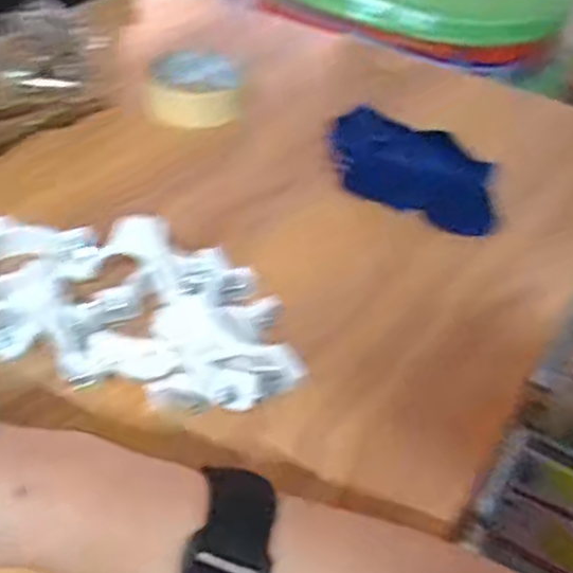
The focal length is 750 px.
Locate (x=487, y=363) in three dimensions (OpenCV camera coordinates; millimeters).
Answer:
(109, 42, 412)

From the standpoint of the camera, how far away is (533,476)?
998 mm

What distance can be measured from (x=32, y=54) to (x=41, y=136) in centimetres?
12.1

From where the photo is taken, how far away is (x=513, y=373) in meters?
0.408

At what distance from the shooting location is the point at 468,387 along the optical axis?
400 millimetres

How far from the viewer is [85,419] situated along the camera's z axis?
0.364 meters

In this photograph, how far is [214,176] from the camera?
1.807ft

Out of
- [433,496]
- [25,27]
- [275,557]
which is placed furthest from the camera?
[25,27]

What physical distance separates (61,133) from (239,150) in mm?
136

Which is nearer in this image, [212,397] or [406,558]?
[406,558]

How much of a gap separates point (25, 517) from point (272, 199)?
333 millimetres

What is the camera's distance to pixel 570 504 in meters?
0.990

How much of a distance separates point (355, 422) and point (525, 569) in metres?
0.814

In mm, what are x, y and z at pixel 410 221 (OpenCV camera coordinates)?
(84, -44, 510)

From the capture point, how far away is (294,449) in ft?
1.193

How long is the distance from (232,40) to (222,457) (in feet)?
1.627

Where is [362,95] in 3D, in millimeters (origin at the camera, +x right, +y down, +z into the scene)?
(76, -191, 741)

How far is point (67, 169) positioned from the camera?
0.541 m

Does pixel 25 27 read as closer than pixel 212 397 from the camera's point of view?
No

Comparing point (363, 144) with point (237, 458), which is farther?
point (363, 144)

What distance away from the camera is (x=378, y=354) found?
411mm

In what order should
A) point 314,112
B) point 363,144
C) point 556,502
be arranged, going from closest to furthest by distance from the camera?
point 363,144, point 314,112, point 556,502

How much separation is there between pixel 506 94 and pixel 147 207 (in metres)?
0.366
